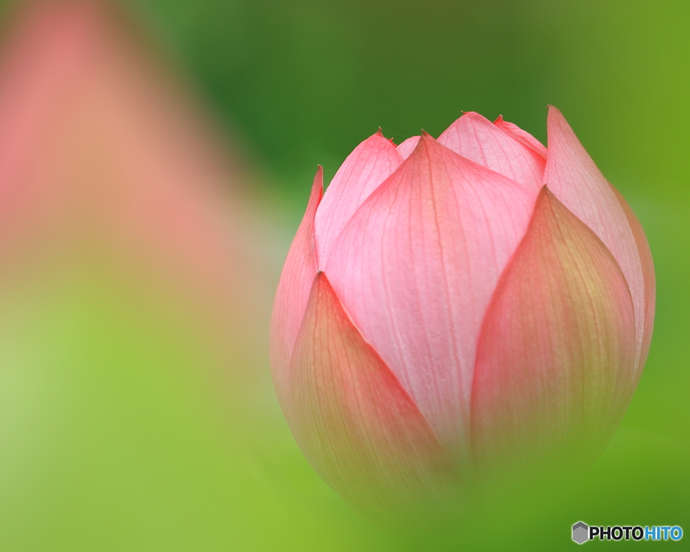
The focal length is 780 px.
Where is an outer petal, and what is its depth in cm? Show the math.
Position in the image: (429, 275)
Opposite edges: (440, 145), (454, 460)
Apparent size = sqrt((454 - 440)^2 + (460 - 145)^2) = 315 px
Physical size: about 7.5 cm
Depth = focal length * physical size / apparent size = 780 * 7.5 / 315 = 18.6 cm
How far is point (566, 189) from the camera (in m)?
0.197
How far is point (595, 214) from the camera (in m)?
0.199
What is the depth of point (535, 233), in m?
0.180
